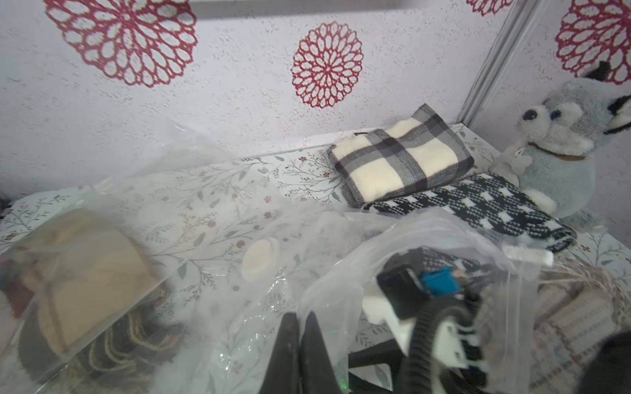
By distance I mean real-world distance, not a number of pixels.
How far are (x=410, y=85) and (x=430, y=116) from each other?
0.13 meters

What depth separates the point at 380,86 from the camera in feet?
1.91

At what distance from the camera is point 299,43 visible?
46.3 cm

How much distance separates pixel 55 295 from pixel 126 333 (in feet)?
0.46

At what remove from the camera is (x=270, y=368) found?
0.228ft

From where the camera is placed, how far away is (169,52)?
40.4cm

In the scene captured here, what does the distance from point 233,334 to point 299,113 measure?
450mm

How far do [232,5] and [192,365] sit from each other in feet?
1.70

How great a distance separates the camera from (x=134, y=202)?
1.473 feet

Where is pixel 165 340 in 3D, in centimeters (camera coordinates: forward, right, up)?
(29.9, -19.7, -17.6)

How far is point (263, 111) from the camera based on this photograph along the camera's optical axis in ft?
1.74

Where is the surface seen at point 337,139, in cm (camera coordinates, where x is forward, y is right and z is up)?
(63.0, 5.8, 14.7)

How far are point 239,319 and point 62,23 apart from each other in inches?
19.88

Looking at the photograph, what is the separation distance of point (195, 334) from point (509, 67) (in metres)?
0.84

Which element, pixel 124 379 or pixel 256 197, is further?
pixel 256 197

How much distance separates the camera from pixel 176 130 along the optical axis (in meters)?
0.49

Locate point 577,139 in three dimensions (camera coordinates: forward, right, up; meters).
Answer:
(0.361, 0.388, 0.080)

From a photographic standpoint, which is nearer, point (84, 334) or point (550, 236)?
point (84, 334)

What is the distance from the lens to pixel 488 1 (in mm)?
518

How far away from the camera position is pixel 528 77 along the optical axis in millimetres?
562

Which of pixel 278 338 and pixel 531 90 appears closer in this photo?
pixel 278 338

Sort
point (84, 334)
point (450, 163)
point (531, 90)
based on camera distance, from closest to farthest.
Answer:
point (84, 334), point (450, 163), point (531, 90)

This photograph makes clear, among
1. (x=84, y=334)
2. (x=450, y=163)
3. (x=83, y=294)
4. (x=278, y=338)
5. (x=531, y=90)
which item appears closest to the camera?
(x=278, y=338)
